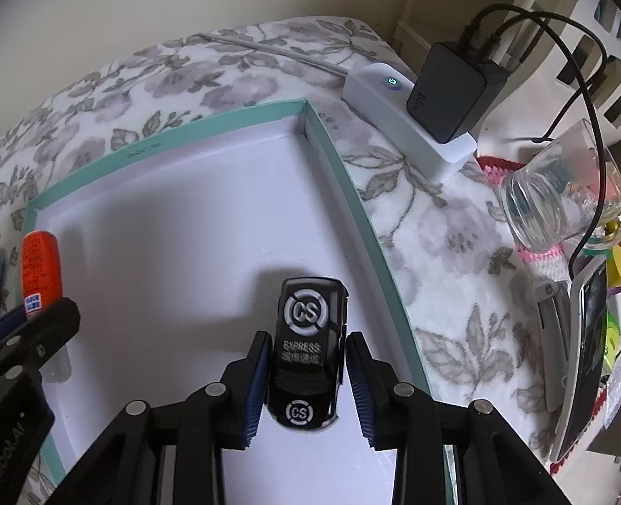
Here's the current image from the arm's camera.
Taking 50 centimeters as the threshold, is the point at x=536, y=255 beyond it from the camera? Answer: no
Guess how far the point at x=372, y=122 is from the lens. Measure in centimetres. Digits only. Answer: 19.9
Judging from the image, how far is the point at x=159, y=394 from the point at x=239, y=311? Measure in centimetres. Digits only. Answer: 6.8
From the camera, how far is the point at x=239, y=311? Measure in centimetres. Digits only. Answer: 13.9
